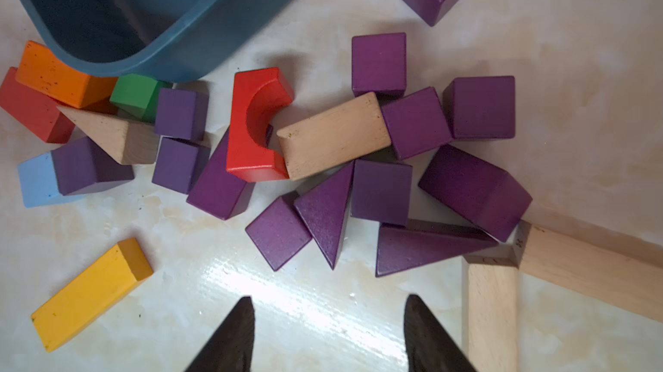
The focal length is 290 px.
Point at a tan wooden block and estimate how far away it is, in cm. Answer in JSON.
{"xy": [127, 139], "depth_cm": 18.5}
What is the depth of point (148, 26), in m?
0.215
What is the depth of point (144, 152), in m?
0.200
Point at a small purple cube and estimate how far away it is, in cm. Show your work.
Location: (414, 115)
Endpoints: (406, 96), (426, 151)
Size in pixels = √((426 - 406)² + (151 - 96)²) = 59 px
Real size ≈ 2.9 cm
Depth = focal length · real size / size in pixels = 290 · 2.9 / 59 = 14.3 cm
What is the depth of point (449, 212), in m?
0.175
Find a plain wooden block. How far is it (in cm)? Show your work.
Location: (345, 133)
Endpoints: (283, 155), (382, 118)
Size in pixels = √((382 - 283)² + (155 - 118)²) = 106 px
Real size ≈ 5.8 cm
Depth = focal length · real size / size in pixels = 290 · 5.8 / 106 = 15.9 cm
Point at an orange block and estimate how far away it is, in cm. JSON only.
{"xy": [44, 72], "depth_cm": 19.8}
